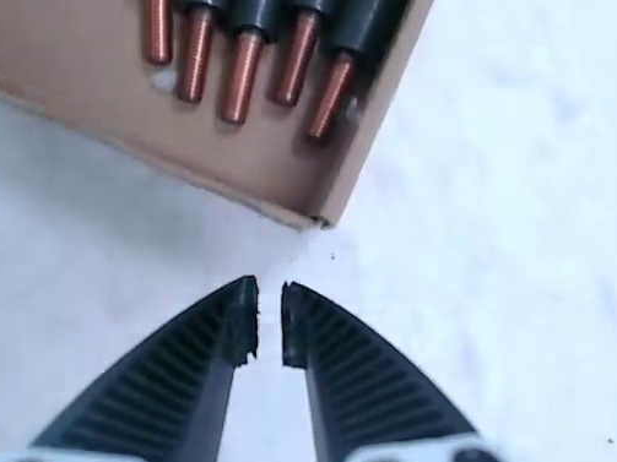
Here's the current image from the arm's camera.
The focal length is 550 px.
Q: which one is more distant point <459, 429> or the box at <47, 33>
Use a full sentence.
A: Between point <459, 429> and the box at <47, 33>, the object deeper in the scene is the box at <47, 33>.
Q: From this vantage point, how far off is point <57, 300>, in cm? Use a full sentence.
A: The distance from the camera to point <57, 300> is 20cm.
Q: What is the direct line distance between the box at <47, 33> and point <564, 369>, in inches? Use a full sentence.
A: In the real scene, the box at <47, 33> and point <564, 369> are separated by 9in, point to point.
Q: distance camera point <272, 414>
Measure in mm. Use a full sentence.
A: Measured from the camera, point <272, 414> is 198mm away.
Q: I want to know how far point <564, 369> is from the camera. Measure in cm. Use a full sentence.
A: The range from the camera to point <564, 369> is 20cm.
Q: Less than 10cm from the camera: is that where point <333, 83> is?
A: no
